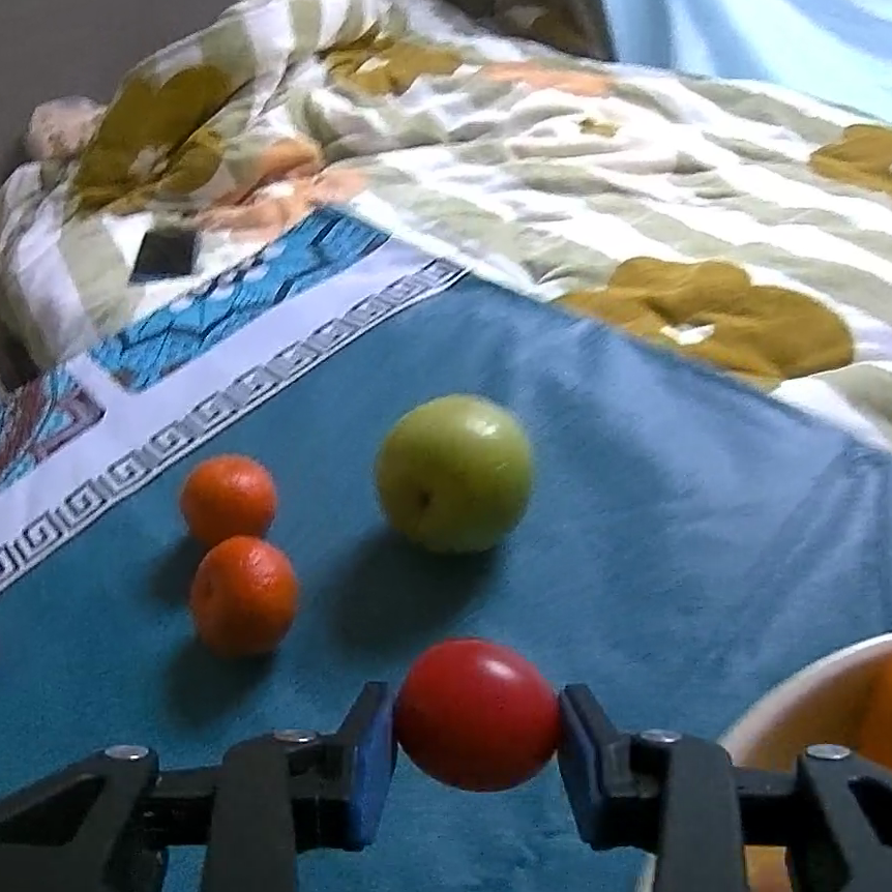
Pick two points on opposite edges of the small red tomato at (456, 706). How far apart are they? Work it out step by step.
Actual size ≈ 2.8 cm
Endpoints: (405, 681), (551, 754)
Apparent size = √((551 − 405)² + (754 − 681)²) = 163 px
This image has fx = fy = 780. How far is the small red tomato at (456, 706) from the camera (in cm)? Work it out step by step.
Distance from the camera = focal length × actual size / apparent size = 780 × 2.8 / 163 = 13.4 cm
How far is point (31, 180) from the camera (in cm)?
99.2
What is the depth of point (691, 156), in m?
0.92
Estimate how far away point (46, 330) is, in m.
0.82
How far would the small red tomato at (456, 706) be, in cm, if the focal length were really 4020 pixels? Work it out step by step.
Distance from the camera = focal length × actual size / apparent size = 4020 × 2.8 / 163 = 69.1 cm
